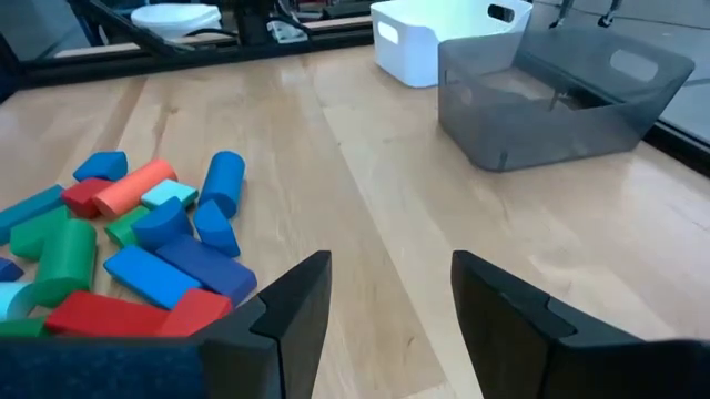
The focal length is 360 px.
[request] If the wrist camera were remounted upside down, on which side of the light blue block located at 171,188 would the gripper show up in its photos, left or right?
[reply] Left
[request] Sweeping a vertical line from the image's left edge toward its right, would it reach the green block located at 28,233 before the light blue block located at 171,188?
[reply] Yes
[request] Tapping the green block located at 28,233 on its left edge sends it which way, toward the centre or away from the centre of the image?
[reply] Toward the centre
